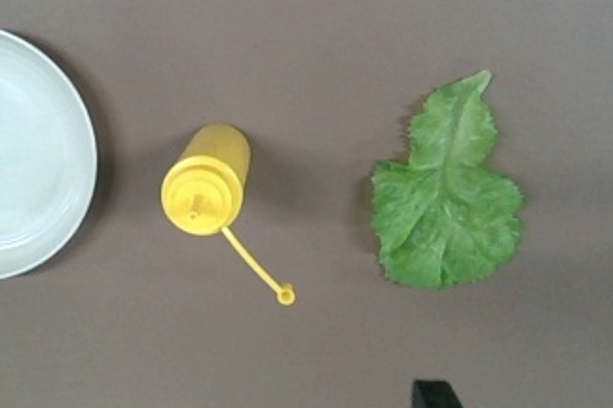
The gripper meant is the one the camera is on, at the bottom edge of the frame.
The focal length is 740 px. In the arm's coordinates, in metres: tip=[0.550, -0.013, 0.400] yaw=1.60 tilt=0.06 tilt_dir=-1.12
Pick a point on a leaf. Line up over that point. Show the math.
Leaf: pixel (446, 222)
Going straight down, the gripper lands at: (259, 135)
Gap right in the image ≈ 0.139 m
Gap up in the image ≈ -0.064 m
Image right, in the arm's axes = (cos(yaw), sin(yaw)) = (cos(1.60), sin(1.60)) = (-0.029, 1.000)
Image up, in the arm's axes = (-sin(yaw), cos(yaw)) = (-1.000, -0.029)
Move = gap right × image right + gap up × image up = 0.139 × (-0.029, 1.000) + (-0.064) × (-1.000, -0.029) = (0.060, 0.141) m
Target = tip + move = (0.550, -0.013) + (0.060, 0.141) = (0.610, 0.128) m
Length of the move = √(0.060² + 0.141²) = 0.153 m
Lined up to begin with (within 0.02 m)? 0.153 ≥ 0.02, so no
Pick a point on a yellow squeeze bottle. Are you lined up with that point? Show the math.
Yellow squeeze bottle: pixel (205, 183)
Going straight down, the gripper lands at: (259, 135)
Gap right in the image ≈ -0.026 m
Gap up in the image ≈ -0.005 m
Image right, in the arm's axes = (cos(yaw), sin(yaw)) = (cos(1.60), sin(1.60)) = (-0.029, 1.000)
Image up, in the arm's axes = (-sin(yaw), cos(yaw)) = (-1.000, -0.029)
Move = gap right × image right + gap up × image up = -0.026 × (-0.029, 1.000) + (-0.005) × (-1.000, -0.029) = (0.006, -0.026) m
Target = tip + move = (0.550, -0.013) + (0.006, -0.026) = (0.556, -0.039) m
Length of the move = √(0.006² + (-0.026)²) = 0.027 m
Lined up (within 0.02 m)? 0.027 ≥ 0.02, so no
